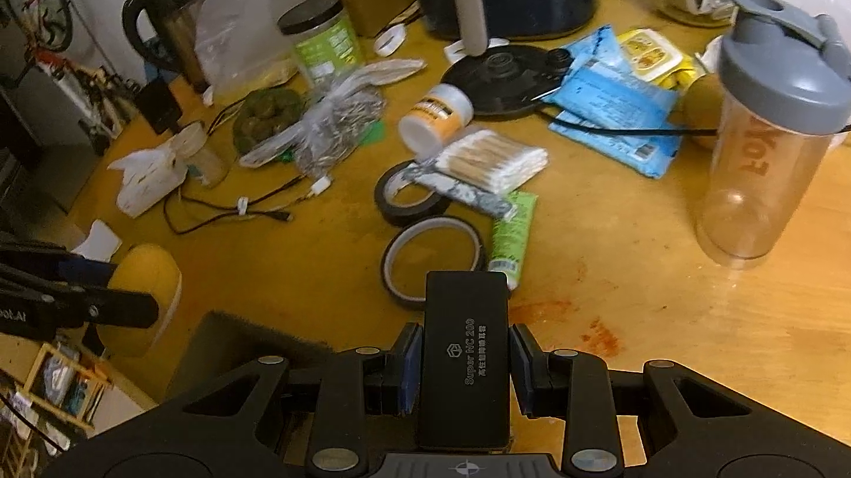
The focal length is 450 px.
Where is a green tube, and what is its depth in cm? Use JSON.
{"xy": [511, 236], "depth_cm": 33.5}
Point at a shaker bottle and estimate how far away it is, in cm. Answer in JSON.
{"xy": [788, 77], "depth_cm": 16.7}
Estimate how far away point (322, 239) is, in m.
0.406
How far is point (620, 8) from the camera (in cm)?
55.9
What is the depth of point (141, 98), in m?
0.550
